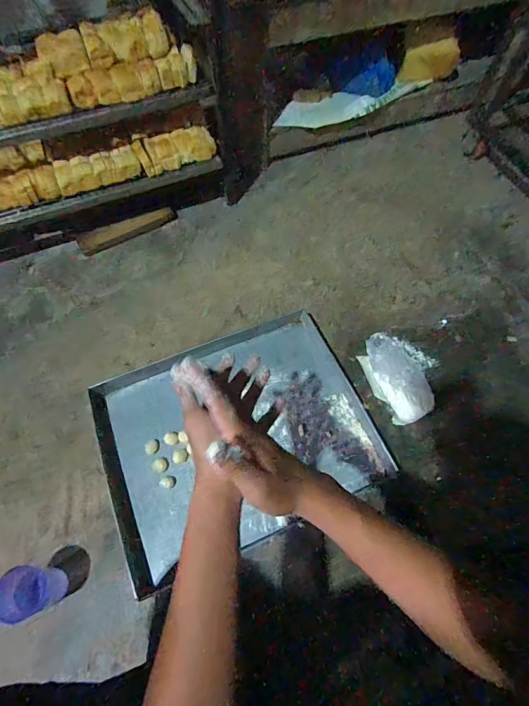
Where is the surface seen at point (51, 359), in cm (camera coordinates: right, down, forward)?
(-49.0, 1.5, 86.9)

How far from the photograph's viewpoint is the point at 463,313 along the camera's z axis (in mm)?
944

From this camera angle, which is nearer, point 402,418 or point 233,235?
point 402,418

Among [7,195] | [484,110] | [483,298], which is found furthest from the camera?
[484,110]

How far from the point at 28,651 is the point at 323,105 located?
4.848ft

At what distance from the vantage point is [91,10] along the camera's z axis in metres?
1.003

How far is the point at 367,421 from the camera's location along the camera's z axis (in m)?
0.774

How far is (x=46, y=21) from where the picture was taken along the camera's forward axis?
98.8cm

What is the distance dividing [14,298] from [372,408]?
912 mm

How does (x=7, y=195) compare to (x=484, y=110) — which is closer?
(x=7, y=195)

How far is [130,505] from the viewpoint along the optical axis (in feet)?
2.403

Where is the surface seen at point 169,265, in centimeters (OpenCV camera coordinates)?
(-25.5, -23.6, 101.7)

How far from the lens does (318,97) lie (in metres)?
1.146

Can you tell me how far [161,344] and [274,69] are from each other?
835mm

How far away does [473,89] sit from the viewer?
1.126 metres

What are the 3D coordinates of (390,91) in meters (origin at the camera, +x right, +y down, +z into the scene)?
(0.384, -0.797, 1.153)

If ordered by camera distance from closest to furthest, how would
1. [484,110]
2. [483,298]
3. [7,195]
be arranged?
[7,195]
[483,298]
[484,110]

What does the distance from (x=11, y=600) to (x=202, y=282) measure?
28.48 inches

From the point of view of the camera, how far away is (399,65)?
1.113 metres

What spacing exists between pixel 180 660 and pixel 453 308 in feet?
3.010

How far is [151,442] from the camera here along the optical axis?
0.777m

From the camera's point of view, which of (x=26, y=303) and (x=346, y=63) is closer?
(x=26, y=303)

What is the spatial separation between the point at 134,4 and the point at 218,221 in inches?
21.81
